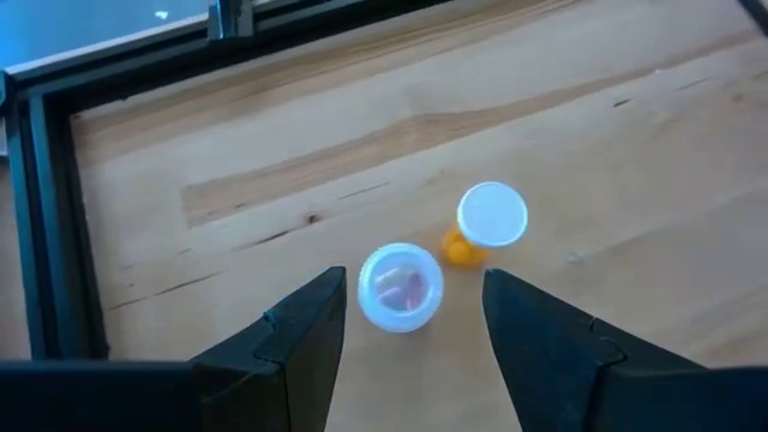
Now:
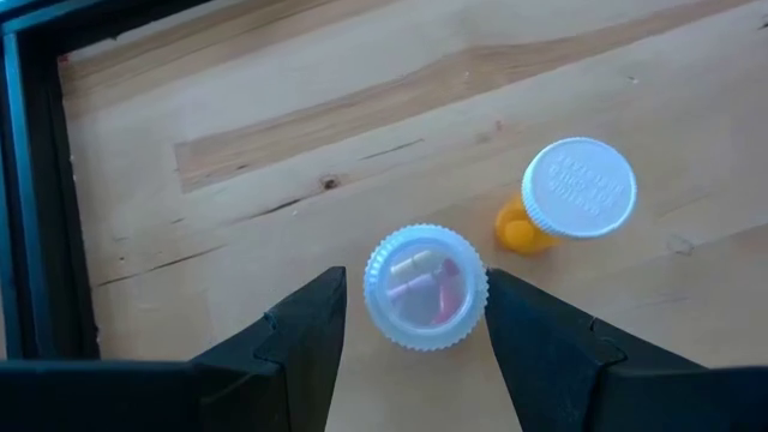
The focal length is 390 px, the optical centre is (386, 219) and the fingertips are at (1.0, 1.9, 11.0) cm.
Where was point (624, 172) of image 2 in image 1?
[519, 204]
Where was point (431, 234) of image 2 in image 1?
[404, 249]
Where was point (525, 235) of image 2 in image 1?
[463, 254]
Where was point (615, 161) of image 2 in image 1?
[513, 197]
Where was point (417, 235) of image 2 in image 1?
[394, 250]
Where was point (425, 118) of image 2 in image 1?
[386, 167]
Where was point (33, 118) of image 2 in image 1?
[54, 165]
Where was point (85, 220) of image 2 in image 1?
[97, 253]
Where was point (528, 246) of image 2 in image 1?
[467, 262]
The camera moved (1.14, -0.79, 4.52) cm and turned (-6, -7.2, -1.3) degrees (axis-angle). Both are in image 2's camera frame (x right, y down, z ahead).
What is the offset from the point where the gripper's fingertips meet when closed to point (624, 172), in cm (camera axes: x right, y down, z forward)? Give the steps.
Match in image 1: (519, 204)
Lens distortion: small
Without the rotation = (519, 204) rotated by (6, 7.2, 1.3) degrees = (579, 165)
Disparity in x = 579 − 624 = -45 px
Pixels from centre = 579 − 386 = 193 px
Depth = (focal length × move right − pixels from centre × move ahead) / disparity = (390 × 1.14 − 193 × 4.52) / (-45) = (444.6 − 872.36) / (-45) = -427.76 / (-45) = 9.5 cm
Right of the camera = (x − centre x) × depth / focal length = (624 − 386) × 9.5 / 390 = 5.8 cm
Down from the camera = (y − centre y) × depth / focal length = (172 − 219) × 9.5 / 390 = -1.1 cm
From the fingertips = (right, down, depth) − fingertips = (5.8, -1.1, 9.5) − (1.0, 1.9, 11.0) = (4.8, -3.0, -1.5) cm
Would the fingertips close on that exact spot? no
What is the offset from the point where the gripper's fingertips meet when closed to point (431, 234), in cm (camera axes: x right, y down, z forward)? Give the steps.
Match in image 1: (404, 249)
Lens distortion: small
Without the rotation = (404, 249) rotated by (6, 7.2, 1.3) degrees = (453, 209)
Disparity in y = 209 − 234 = -25 px
Pixels from centre = 209 − 219 = -10 px
Depth = (focal length × move down − pixels from centre × move ahead) / disparity = (390 × (-0.79) − (-10) × 4.52) / (-25) = (-308.1 − (-45.2)) / (-25) = -262.9 / (-25) = 10.5 cm
Right of the camera = (x − centre x) × depth / focal length = (431 − 386) × 10.5 / 390 = 1.2 cm
Down from the camera = (y − centre y) × depth / focal length = (234 − 219) × 10.5 / 390 = 0.4 cm
From the fingertips = (right, down, depth) − fingertips = (1.2, 0.4, 10.5) − (1.0, 1.9, 11.0) = (0.2, -1.5, -0.5) cm
Would the fingertips close on that exact spot? maybe
